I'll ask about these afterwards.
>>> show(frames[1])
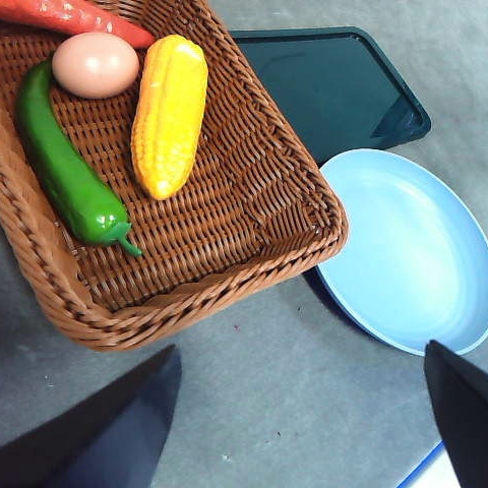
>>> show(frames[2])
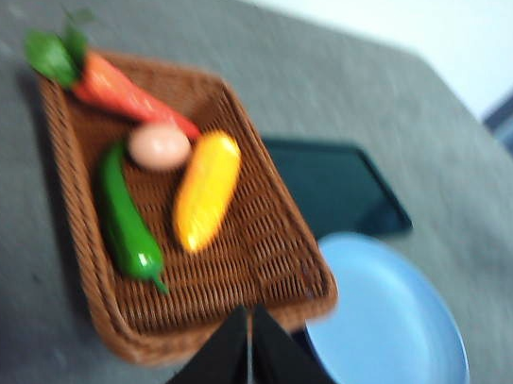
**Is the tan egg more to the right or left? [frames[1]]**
left

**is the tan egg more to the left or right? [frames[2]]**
left

